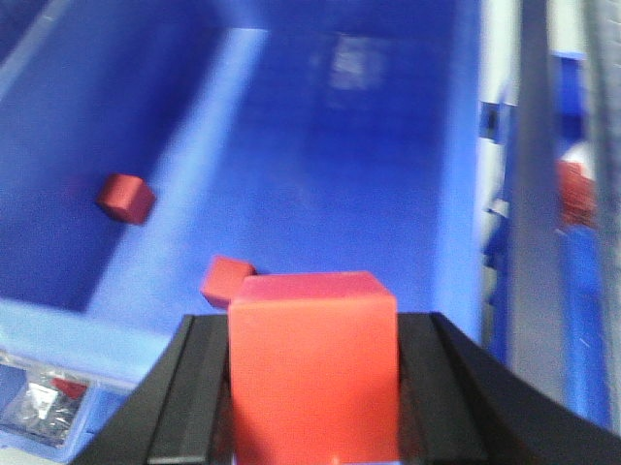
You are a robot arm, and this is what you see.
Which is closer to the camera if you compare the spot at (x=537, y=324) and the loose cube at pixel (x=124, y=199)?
The spot at (x=537, y=324)

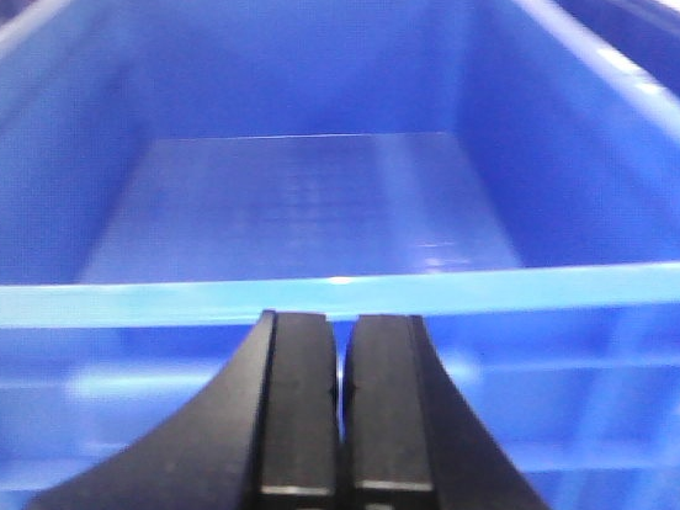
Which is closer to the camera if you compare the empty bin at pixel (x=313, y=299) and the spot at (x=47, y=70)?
The empty bin at pixel (x=313, y=299)

